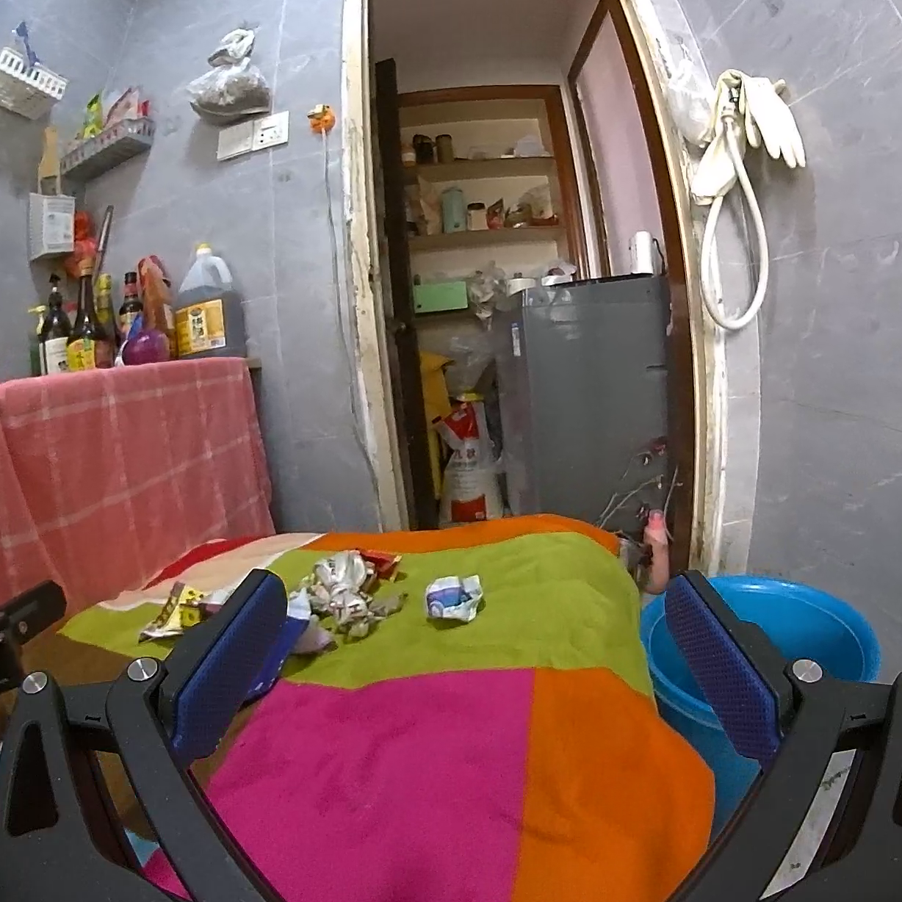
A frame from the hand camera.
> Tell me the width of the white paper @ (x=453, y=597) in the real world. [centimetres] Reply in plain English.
About 4.4cm across.
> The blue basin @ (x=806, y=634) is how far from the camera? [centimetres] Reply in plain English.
Its depth is about 38.0cm.
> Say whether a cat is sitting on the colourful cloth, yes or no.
No, there is no cat.
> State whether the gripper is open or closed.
The gripper is open, with its two jaws spread wide apart.
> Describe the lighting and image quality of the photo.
The scene is evenly lit and mostly clear, with noticeable wide-angle distortion.
